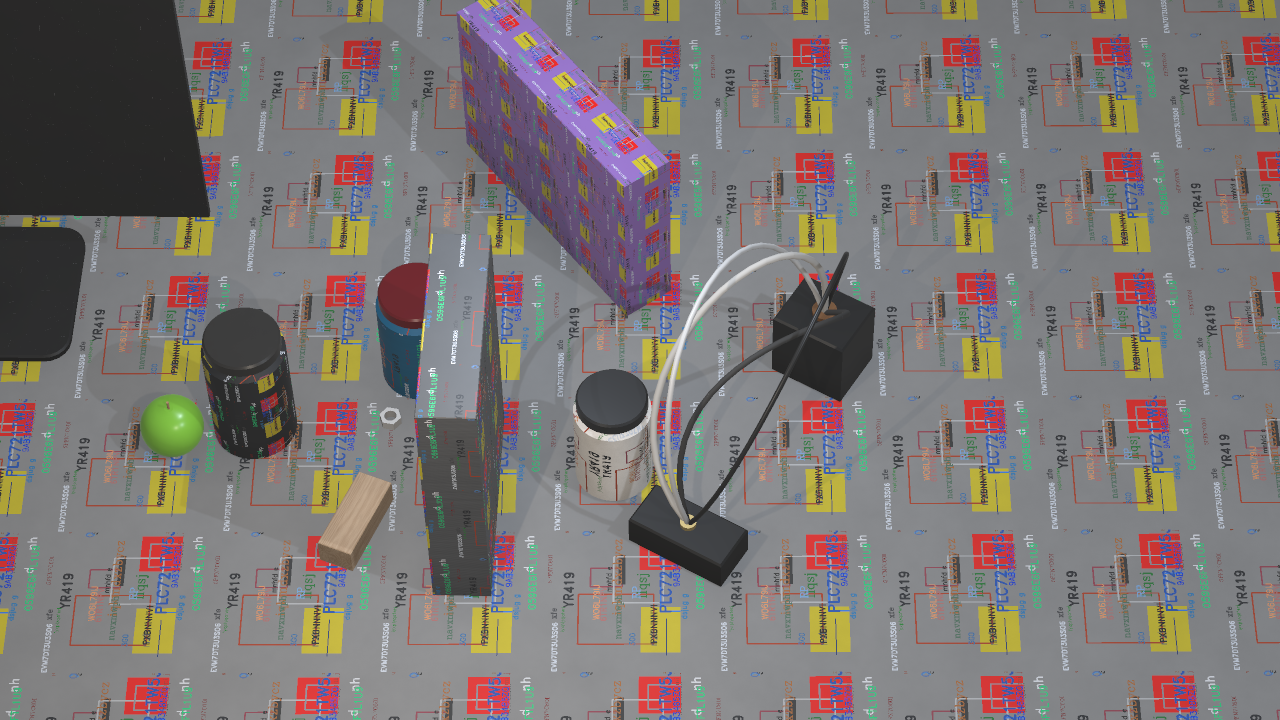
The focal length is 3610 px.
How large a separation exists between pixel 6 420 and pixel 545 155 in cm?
60.2

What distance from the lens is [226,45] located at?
12.829 ft

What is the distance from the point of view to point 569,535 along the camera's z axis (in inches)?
138.59

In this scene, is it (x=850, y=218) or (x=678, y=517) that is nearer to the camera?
(x=678, y=517)

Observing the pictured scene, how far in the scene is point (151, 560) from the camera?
138.15 inches

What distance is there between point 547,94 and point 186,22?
0.54 meters

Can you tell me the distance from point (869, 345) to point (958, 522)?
0.696 feet

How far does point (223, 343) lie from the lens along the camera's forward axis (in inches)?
136.89

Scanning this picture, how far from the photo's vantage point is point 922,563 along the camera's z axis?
11.468ft

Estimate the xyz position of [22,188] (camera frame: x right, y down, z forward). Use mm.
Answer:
(-609, -169, 3561)

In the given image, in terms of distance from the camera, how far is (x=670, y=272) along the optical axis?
12.058 feet

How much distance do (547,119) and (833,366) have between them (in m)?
0.38

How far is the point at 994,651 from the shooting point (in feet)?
11.27

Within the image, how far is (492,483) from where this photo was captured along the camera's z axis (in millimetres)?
3462

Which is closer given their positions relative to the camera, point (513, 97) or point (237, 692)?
point (237, 692)

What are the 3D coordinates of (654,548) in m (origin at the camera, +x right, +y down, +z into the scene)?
(0.014, 0.183, 3.498)

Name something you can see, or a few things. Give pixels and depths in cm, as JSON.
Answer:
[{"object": "jar", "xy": [248, 383], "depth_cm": 347.3}]
